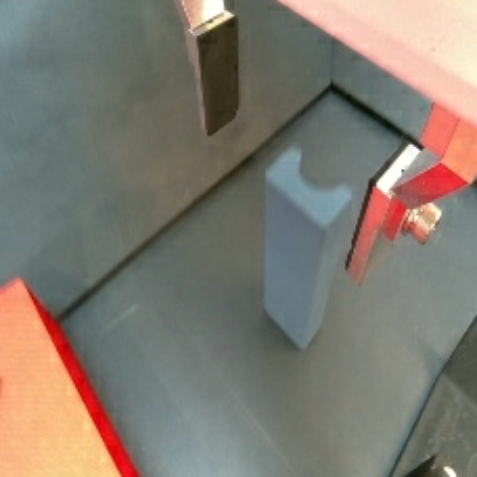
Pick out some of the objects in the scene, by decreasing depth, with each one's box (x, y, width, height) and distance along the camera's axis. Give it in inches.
blue plastic block: [264, 146, 87, 203]; 6.2 in
red plastic block: [421, 105, 37, 52]; 3.6 in

